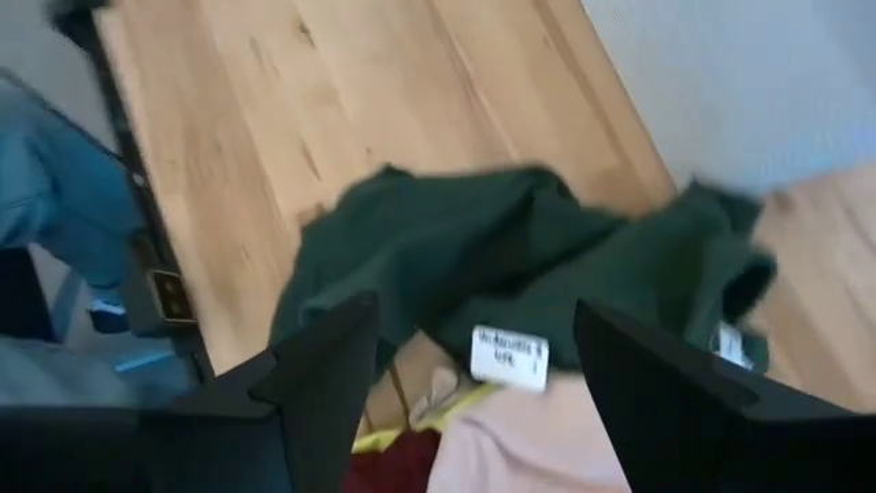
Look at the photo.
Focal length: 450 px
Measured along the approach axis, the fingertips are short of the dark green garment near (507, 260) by 21.8cm.
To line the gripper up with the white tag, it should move 3.5cm right and 10.8cm down.
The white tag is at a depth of 28.5cm.
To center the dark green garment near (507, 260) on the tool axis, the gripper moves 4.1cm right and 7.3cm down.
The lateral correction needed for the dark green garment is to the right.
